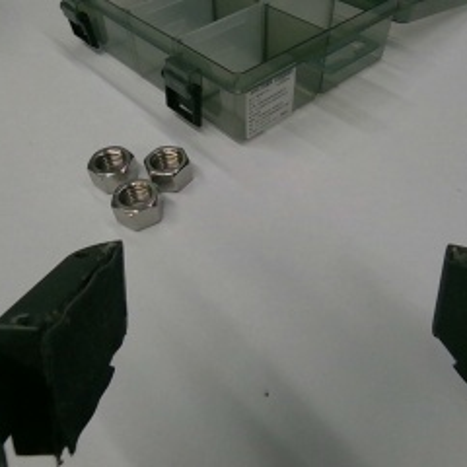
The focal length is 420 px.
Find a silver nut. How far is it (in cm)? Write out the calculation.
Location: (137, 199)
Opposite edges: (115, 212), (159, 197)
Apparent span = sqrt((159 - 115)^2 + (212 - 197)^2) = 46 px
Real span: about 2.0 cm
Distance from the camera = focal length * real span / apparent span = 420 * 2.0 / 46 = 18.3 cm
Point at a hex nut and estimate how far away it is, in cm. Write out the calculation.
Location: (111, 168)
Opposite edges: (94, 180), (130, 154)
Apparent span = sqrt((130 - 94)^2 + (180 - 154)^2) = 44 px
Real span: about 2.2 cm
Distance from the camera = focal length * real span / apparent span = 420 * 2.2 / 44 = 21.0 cm
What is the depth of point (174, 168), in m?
0.218
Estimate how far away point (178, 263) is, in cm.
18.1
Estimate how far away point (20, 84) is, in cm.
27.7
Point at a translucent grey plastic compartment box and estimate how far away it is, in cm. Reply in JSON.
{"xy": [240, 57], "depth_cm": 25.4}
